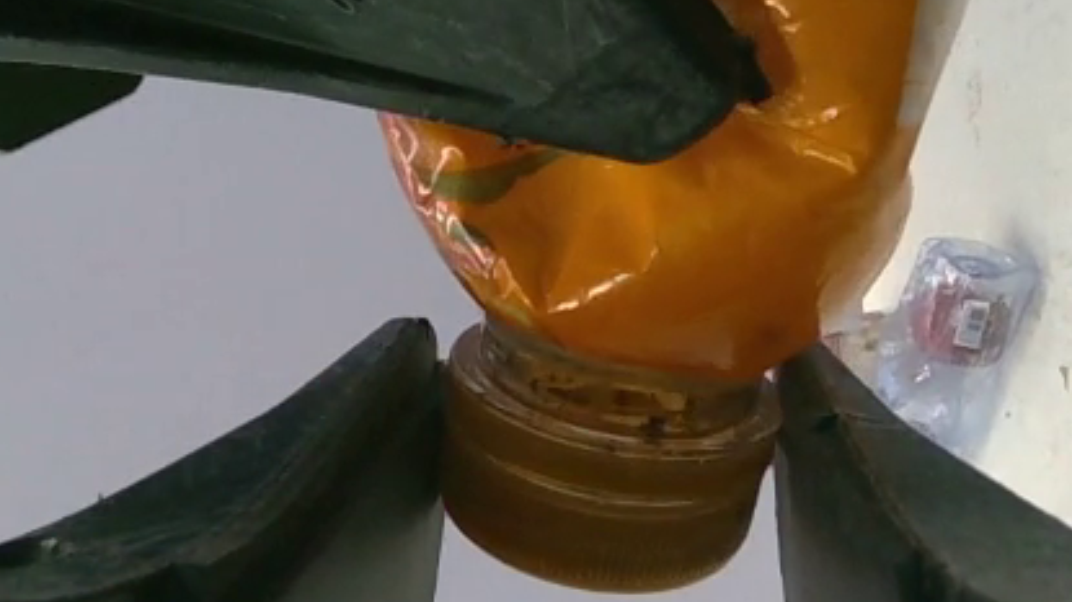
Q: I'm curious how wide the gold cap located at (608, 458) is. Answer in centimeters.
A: 3.4 cm
